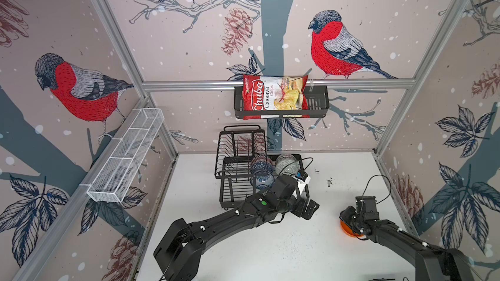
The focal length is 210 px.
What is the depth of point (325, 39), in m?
0.863
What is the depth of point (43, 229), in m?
0.551
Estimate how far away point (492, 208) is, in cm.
64.4
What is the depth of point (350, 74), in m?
0.966
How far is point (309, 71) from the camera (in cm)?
95.7
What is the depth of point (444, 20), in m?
0.786
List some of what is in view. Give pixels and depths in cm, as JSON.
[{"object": "red cassava chips bag", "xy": [260, 92], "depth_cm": 90.5}, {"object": "white wire mesh shelf", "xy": [115, 177], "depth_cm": 73.0}]
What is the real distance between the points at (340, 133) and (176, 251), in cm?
104.5
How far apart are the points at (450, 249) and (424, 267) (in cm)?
8.1
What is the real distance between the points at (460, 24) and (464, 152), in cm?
46.0
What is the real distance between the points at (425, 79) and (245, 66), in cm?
78.5
